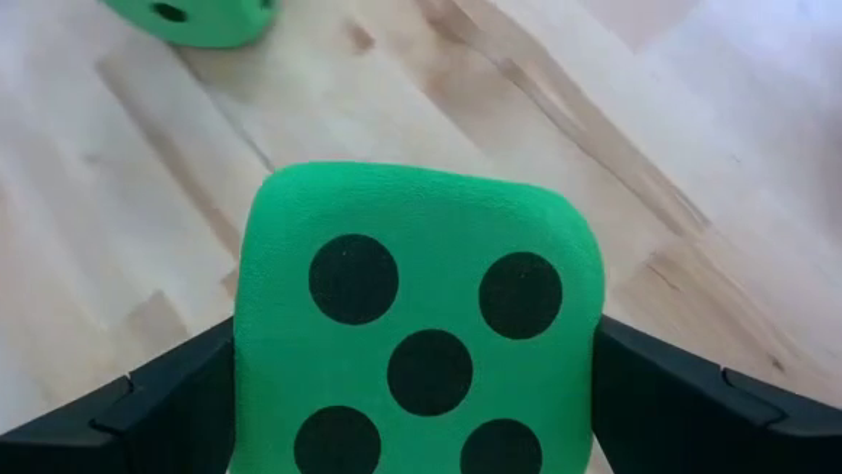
vertical offset, wrist-cam image, gripper line to the green die at pixel x=422, y=296
Answer in a sentence.
Aligning the fingers with the green die at pixel x=422, y=296, as seen in the wrist camera, takes a vertical move of 0.017 m up.

